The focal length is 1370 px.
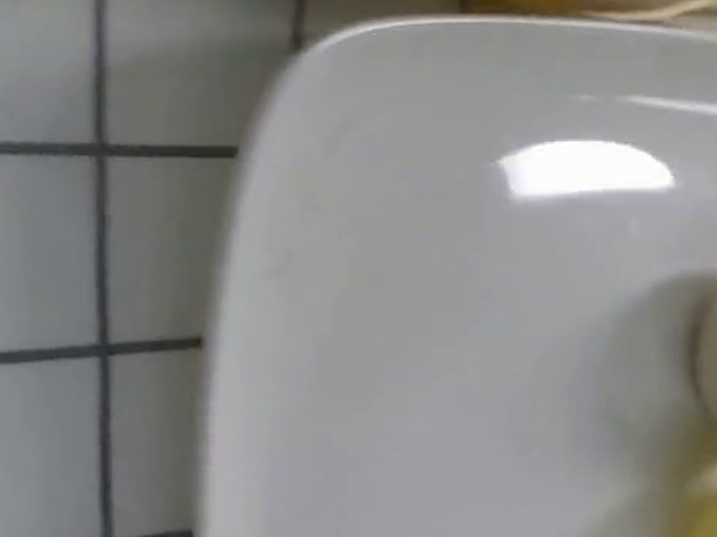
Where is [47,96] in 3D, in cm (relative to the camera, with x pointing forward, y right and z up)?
(26.6, -6.1, 3.4)

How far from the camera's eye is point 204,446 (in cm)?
26.8

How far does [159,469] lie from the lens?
0.28m

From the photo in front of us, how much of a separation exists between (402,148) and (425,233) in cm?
2.0

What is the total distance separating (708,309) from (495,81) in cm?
9.5

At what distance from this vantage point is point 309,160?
289mm

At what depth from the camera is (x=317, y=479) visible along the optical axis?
0.29m

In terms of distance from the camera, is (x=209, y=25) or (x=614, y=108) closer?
(x=209, y=25)

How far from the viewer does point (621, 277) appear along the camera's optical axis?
35.1cm

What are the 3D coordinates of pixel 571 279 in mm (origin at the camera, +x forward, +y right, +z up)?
(340, 52, -3)

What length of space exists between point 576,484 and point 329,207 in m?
0.10

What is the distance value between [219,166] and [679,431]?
0.487 ft

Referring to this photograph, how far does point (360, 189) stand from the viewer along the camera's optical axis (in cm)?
30.0

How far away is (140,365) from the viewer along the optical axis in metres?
0.28

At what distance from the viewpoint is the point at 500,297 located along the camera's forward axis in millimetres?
326

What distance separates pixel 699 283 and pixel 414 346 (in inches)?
3.81

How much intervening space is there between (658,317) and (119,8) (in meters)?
0.16

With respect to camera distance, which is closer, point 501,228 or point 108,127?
point 108,127

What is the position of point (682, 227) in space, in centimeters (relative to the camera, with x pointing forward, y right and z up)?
(36.5, 8.4, 1.1)

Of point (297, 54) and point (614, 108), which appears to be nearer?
point (297, 54)

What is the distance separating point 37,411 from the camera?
0.865 feet
